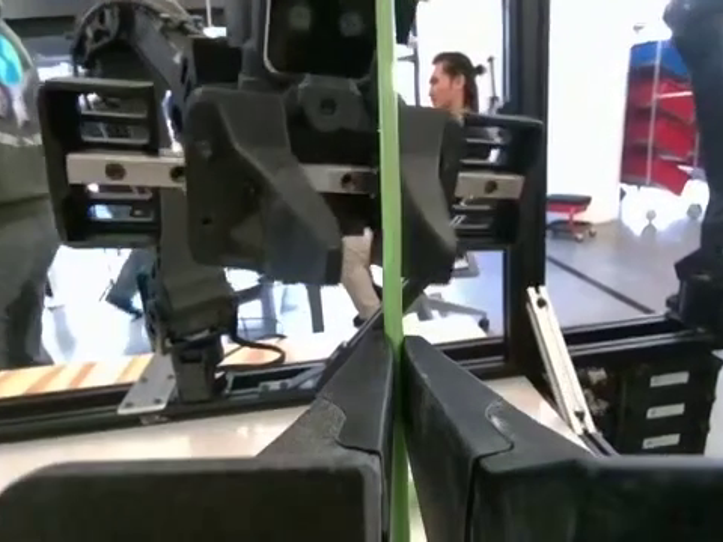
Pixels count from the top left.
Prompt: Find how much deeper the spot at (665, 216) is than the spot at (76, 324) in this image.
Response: Roughly 0.899 meters

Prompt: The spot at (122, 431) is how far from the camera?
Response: Roughly 0.503 meters

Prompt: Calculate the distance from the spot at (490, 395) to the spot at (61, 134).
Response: Roughly 0.152 meters

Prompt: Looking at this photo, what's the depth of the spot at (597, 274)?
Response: Roughly 3.296 meters

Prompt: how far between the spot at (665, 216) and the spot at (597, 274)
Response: Roughly 1.307 meters

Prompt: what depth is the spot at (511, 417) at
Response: Roughly 0.068 meters

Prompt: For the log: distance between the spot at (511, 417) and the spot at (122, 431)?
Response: Roughly 0.533 meters

